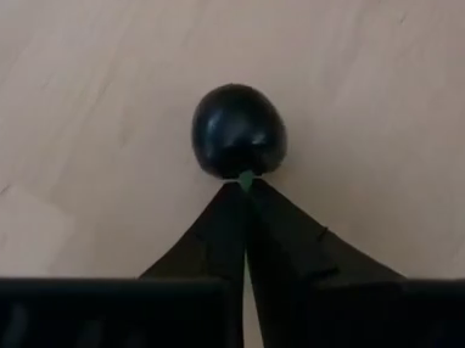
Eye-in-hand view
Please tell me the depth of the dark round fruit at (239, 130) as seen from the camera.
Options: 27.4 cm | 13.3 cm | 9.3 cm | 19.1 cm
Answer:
9.3 cm
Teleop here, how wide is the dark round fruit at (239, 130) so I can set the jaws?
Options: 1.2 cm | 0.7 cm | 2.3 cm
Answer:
2.3 cm
